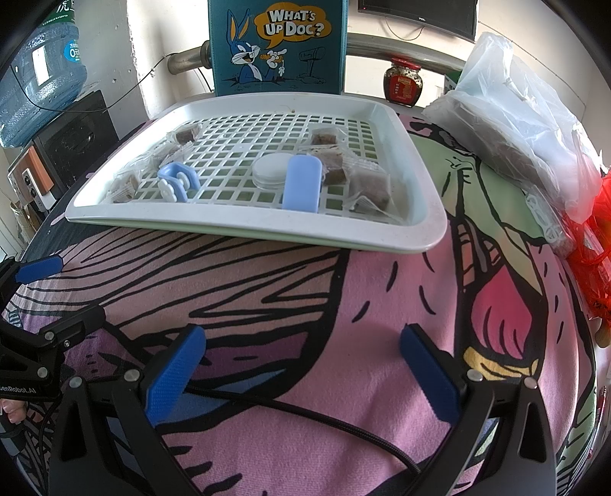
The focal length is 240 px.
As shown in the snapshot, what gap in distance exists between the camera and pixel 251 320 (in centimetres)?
11.9

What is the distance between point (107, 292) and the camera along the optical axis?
125mm

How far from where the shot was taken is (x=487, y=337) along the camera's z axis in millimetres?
105

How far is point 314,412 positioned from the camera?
9.0 cm

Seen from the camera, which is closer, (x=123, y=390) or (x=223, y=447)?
(x=123, y=390)

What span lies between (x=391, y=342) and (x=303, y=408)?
0.181 ft

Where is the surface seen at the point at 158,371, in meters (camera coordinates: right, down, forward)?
(-0.051, 0.040, 0.064)

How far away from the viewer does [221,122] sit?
0.26m

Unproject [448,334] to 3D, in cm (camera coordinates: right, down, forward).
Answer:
(8.2, 4.3, 10.9)

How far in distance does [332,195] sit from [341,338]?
0.10 meters

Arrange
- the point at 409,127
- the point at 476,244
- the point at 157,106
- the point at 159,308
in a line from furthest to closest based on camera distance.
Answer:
1. the point at 157,106
2. the point at 409,127
3. the point at 476,244
4. the point at 159,308

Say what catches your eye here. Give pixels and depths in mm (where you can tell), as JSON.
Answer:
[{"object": "light blue case", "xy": [302, 183], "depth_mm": 128}, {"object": "white flower", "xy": [167, 190], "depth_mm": 143}, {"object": "clear plastic bag", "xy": [516, 111]}, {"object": "water bottle", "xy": [38, 69]}, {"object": "white round jar", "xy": [271, 172], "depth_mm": 160}, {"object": "white slotted tray", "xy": [424, 237], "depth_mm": 106}]

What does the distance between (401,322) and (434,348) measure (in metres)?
0.04

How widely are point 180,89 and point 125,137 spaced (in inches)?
10.49

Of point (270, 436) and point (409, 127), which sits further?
point (409, 127)

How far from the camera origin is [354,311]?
4.78 inches

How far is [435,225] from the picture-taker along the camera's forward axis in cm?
11.2

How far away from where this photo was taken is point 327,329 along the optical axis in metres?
0.12
